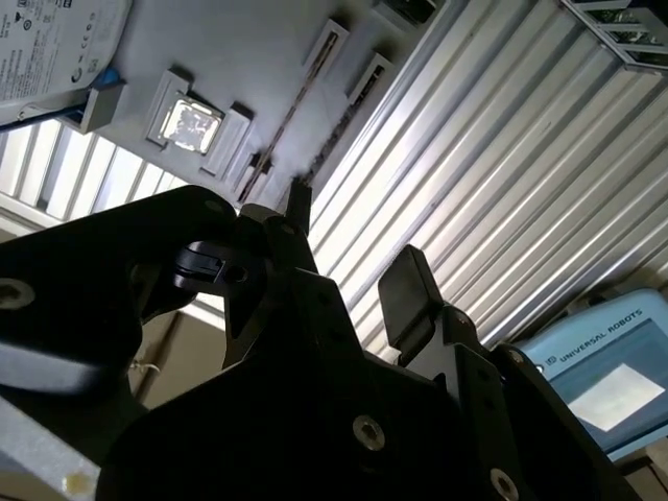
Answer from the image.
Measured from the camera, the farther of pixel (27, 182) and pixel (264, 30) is pixel (27, 182).
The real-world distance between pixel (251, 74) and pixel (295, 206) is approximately 19 centimeters.
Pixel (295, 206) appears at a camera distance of 13 centimeters.
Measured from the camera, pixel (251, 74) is 29 centimeters away.
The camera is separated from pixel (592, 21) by 26 centimeters.
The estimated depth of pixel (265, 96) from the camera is 29 centimeters.
